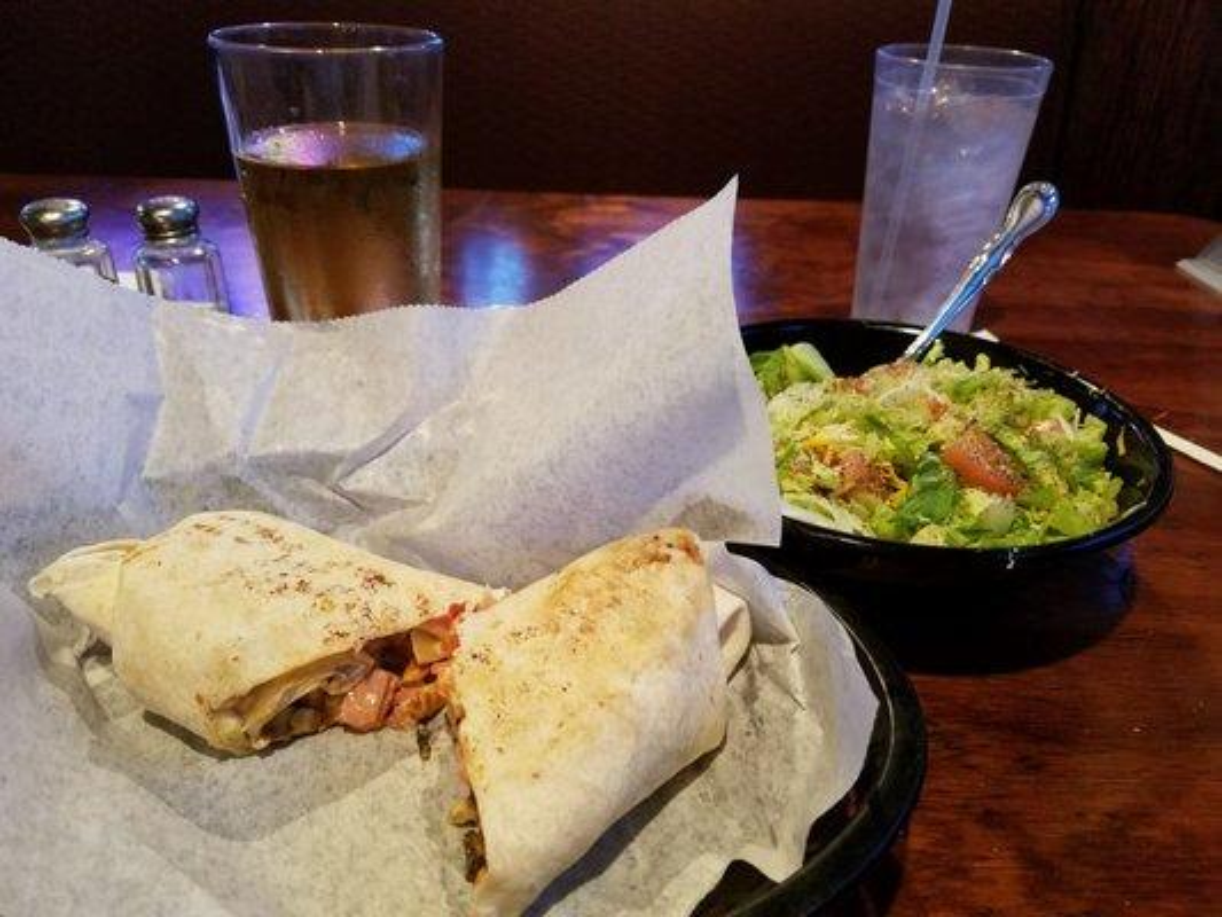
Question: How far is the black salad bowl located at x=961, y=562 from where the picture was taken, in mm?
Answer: That's 505 millimetres.

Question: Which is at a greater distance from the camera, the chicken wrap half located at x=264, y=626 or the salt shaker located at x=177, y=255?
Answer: The salt shaker is more distant.

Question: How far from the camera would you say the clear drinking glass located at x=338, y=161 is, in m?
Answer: 0.603 metres, roughly.

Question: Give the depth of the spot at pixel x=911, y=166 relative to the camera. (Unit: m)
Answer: The depth is 0.714 metres.

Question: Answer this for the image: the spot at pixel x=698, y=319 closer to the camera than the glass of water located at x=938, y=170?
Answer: Yes.

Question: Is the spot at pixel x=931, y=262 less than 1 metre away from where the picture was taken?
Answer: Yes.

